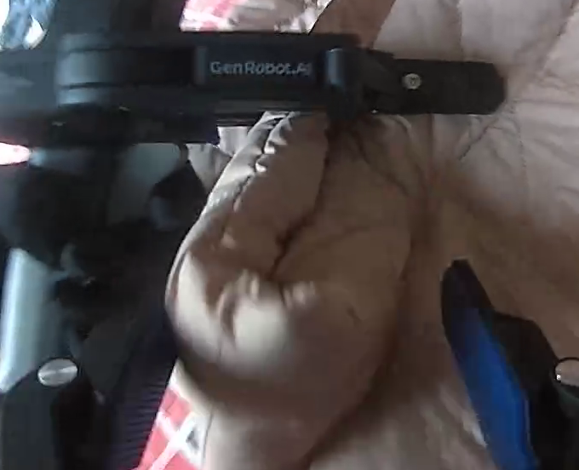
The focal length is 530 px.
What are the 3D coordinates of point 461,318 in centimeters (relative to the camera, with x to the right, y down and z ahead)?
(3.5, 1.8, 10.2)

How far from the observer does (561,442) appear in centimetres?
6.6

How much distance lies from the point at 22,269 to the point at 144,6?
0.288ft

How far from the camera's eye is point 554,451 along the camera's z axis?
2.58 inches

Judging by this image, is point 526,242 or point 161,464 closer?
point 526,242

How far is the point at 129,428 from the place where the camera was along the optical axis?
3.27 inches

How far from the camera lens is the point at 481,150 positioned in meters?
0.171

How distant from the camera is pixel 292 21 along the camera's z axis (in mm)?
339

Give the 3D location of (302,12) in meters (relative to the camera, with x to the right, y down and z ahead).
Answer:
(0.008, -0.154, 0.339)

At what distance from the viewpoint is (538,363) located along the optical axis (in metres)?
0.079

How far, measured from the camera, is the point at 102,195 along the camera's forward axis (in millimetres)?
139

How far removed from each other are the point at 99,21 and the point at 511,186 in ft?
0.469

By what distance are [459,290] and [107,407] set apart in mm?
72

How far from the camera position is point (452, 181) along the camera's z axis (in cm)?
17.2

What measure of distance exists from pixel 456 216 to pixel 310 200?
0.056 metres

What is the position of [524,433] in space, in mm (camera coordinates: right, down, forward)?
(34, 31, 69)

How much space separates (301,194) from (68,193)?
6.5 centimetres

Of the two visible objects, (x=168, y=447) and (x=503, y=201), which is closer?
(x=503, y=201)

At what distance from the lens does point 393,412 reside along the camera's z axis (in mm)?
148

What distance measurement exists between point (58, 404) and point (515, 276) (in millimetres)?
139
